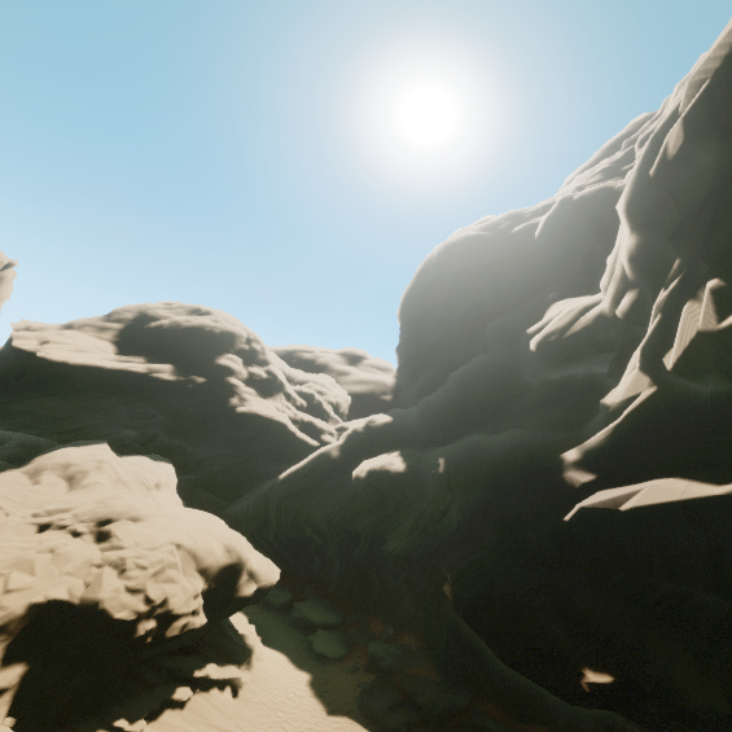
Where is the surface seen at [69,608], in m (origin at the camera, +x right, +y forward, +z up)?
(-11.52, 16.04, -9.41)

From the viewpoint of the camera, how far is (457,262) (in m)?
66.2

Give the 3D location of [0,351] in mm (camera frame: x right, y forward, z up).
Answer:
(-28848, 32383, 1120)

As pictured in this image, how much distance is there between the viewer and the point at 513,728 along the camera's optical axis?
2000 cm

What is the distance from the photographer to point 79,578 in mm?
17075

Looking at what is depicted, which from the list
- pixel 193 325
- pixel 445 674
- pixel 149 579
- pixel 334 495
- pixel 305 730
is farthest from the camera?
pixel 193 325

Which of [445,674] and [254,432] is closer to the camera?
[445,674]

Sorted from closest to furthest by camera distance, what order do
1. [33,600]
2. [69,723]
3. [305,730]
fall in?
[69,723] < [33,600] < [305,730]

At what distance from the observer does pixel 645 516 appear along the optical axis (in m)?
16.3

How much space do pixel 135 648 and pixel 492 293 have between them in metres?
53.1

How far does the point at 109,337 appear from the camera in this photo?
38024 millimetres

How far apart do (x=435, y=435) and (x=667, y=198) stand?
25.3 m

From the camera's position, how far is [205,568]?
70.5 feet

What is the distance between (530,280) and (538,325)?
55.9ft

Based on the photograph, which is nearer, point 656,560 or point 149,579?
point 656,560

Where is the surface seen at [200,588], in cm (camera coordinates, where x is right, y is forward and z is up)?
(-812, 2027, -1090)

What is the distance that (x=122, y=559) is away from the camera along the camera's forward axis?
18.2m

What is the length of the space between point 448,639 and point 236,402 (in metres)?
28.0

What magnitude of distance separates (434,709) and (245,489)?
3288cm

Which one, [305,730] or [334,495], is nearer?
[305,730]

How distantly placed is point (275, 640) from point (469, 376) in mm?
27959

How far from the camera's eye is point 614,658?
15.1 m

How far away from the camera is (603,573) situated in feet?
60.9
